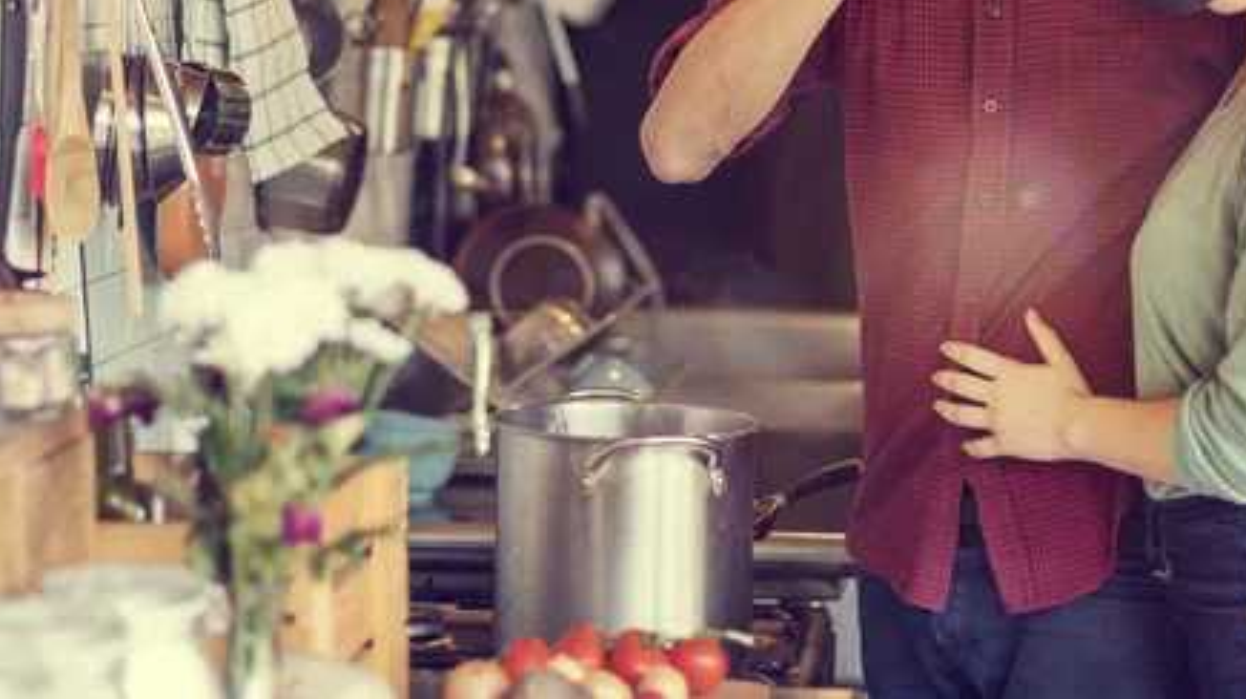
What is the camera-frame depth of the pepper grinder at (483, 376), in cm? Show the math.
Edges: (482, 311), (480, 457)
Actual size across the view ≈ 21.1 cm
Size in the image = sqrt((482 - 480)^2 + (457 - 311)^2) = 146 px
Focal length ≈ 2250 px
Distance = focal length * actual size / size in the image = 2250 * 21.1 / 146 = 325.2 cm
